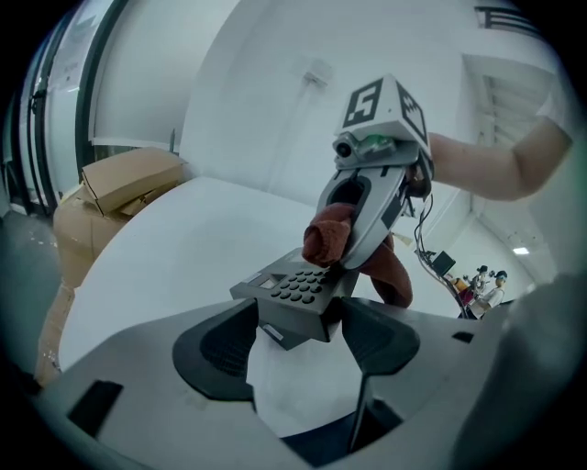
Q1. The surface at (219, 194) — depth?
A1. About 37.3 cm

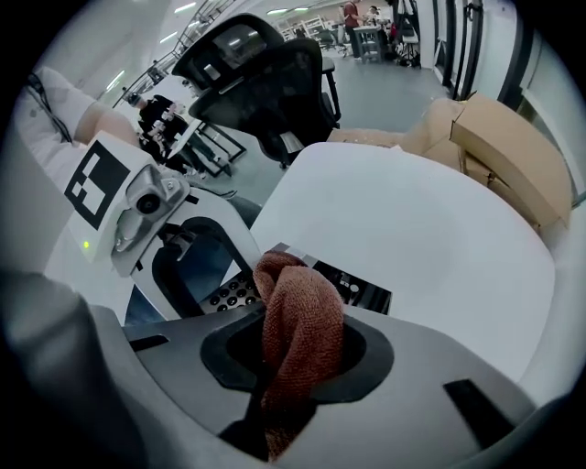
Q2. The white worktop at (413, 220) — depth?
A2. About 15.5 cm

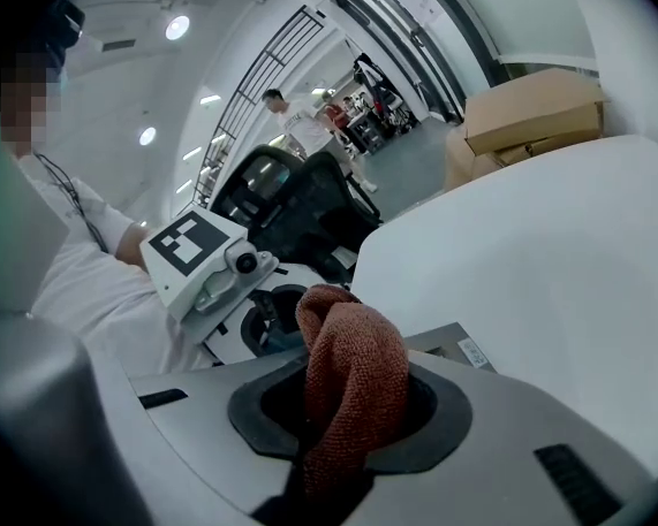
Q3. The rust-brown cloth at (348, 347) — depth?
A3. About 6.9 cm

